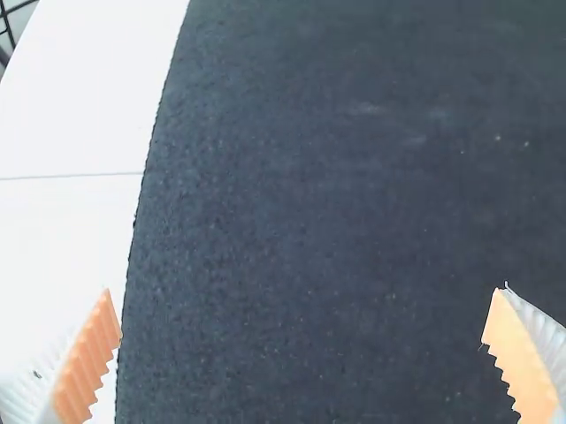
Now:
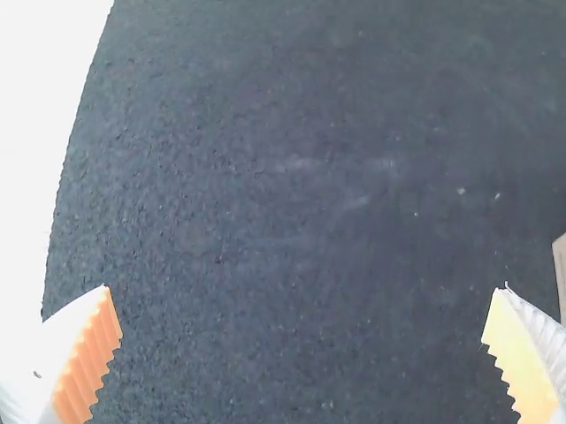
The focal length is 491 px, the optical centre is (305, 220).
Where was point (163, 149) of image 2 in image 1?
[254, 93]
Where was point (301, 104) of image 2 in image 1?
[370, 64]
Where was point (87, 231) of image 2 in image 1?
[184, 156]
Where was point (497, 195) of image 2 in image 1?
[526, 143]
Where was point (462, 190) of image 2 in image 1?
[499, 137]
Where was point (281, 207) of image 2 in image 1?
[355, 140]
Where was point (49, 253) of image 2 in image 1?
[144, 175]
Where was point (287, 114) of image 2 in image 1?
[359, 71]
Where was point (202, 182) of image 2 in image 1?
[289, 119]
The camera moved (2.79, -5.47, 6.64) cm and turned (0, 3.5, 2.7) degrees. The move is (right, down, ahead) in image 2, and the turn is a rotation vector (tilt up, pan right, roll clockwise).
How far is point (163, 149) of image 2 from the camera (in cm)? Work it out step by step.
In image 1: (254, 93)
Lens distortion: too large to triangulate
Estimated depth ~ 33.0 cm
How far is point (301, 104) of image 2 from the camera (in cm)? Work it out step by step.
In image 1: (370, 64)
Lens distortion: too large to triangulate
Estimated depth ~ 33.7 cm
